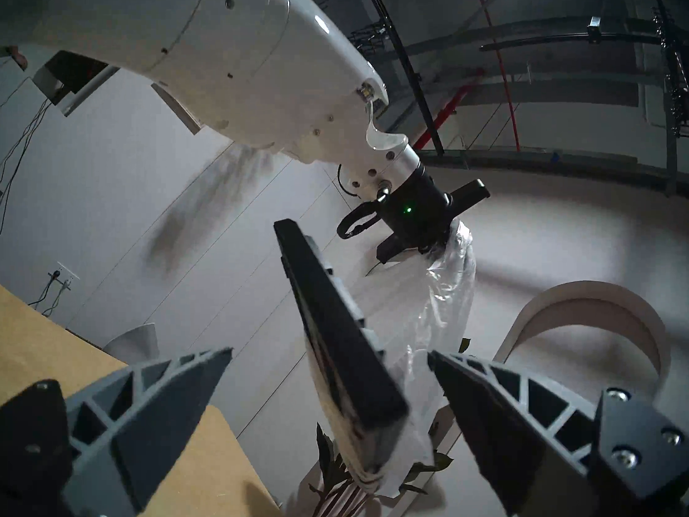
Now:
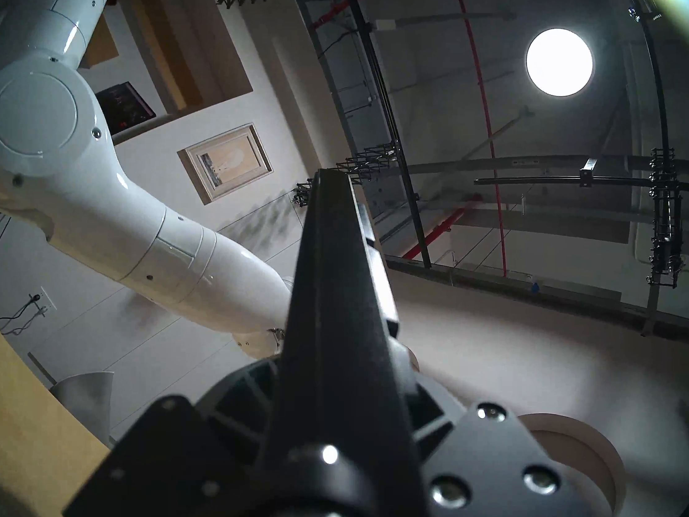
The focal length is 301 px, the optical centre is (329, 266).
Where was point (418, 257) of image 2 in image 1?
[429, 144]
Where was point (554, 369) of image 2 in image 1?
[584, 237]
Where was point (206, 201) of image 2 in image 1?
[194, 129]
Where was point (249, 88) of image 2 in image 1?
out of view
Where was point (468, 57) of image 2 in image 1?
out of view
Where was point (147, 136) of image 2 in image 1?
[117, 77]
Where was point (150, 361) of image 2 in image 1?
[186, 303]
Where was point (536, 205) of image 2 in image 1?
[543, 72]
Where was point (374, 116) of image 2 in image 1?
[351, 1]
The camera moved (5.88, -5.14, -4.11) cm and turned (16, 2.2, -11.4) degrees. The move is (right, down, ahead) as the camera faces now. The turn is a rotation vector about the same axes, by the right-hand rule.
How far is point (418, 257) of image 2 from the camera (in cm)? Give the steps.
In image 1: (429, 144)
Lens distortion: small
Without the rotation = (429, 144) rotated by (-16, -2.2, 11.4) degrees = (423, 253)
Disparity in x = 423 − 418 = 5 px, too small to triangulate
Depth by eye ≈ 422.0 cm
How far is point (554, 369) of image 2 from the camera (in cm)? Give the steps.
In image 1: (584, 237)
Lens distortion: too large to triangulate
Depth by eye ≈ 164.7 cm
